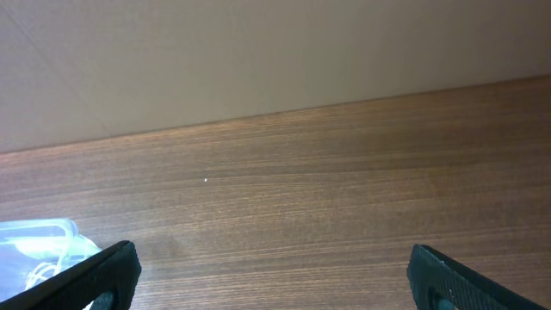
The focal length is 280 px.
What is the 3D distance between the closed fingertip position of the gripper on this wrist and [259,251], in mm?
253

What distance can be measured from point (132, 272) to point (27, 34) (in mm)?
355

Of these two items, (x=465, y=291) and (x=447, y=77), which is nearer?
(x=465, y=291)

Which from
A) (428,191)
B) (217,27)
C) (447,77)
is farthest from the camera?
(447,77)

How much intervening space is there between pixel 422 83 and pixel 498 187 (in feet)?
0.60

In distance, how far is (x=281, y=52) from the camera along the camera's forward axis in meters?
0.36

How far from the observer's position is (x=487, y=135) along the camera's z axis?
1.319 ft

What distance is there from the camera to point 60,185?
0.41 meters

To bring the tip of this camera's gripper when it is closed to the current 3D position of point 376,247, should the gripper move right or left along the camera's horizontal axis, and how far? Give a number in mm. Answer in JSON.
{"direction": "right", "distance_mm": 122}

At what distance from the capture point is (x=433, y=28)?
35.9 centimetres

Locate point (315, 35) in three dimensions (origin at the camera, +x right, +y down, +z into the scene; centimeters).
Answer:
(5.3, -14.8, 34.9)

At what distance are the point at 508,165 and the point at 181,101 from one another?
0.47 m

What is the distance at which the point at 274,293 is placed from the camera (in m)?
0.31

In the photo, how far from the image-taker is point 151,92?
1.292ft

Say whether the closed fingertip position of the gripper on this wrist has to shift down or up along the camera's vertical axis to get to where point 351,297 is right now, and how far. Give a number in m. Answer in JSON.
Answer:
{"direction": "down", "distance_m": 0.120}

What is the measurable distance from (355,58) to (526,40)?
0.809 feet

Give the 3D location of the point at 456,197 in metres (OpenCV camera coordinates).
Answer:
(0.234, 0.056, 0.353)

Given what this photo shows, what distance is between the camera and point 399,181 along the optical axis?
1.221 feet

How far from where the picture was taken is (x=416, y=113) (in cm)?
43.4

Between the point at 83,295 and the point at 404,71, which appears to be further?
the point at 404,71

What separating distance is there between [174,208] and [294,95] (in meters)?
0.24

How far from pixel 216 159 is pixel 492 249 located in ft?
1.19

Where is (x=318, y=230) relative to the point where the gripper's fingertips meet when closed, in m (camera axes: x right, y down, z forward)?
(0.056, 0.059, 0.249)

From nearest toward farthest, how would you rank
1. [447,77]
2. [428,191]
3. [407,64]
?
[428,191], [407,64], [447,77]

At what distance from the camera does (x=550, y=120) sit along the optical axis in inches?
16.08

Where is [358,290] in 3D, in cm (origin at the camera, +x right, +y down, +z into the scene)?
(9.3, 14.9, 30.2)
